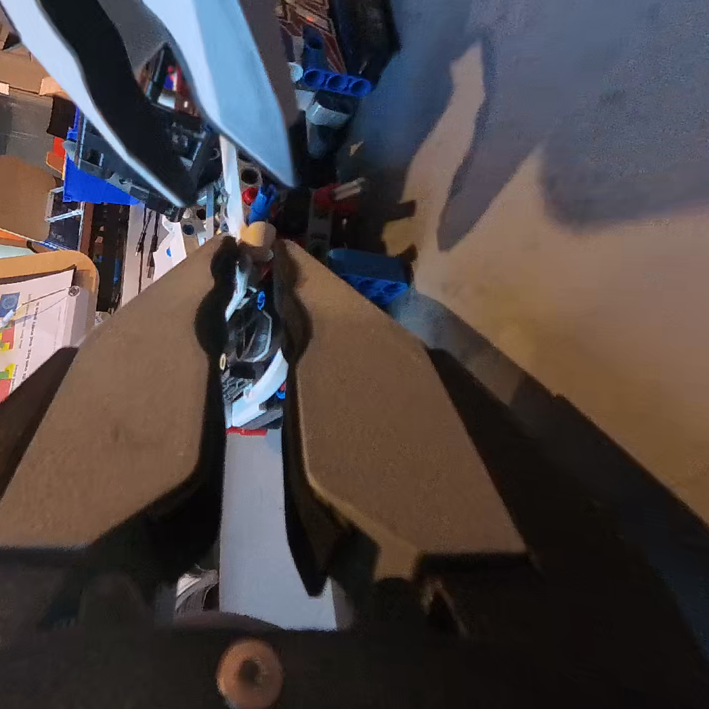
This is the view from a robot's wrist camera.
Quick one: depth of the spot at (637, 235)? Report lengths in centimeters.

9.9 cm

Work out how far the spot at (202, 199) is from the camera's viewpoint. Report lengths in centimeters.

21.0 cm

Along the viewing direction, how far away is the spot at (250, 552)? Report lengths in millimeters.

232 mm

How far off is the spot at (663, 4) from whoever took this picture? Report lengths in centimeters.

9.7 cm

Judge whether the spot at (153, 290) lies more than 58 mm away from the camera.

yes

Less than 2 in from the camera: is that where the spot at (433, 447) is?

no

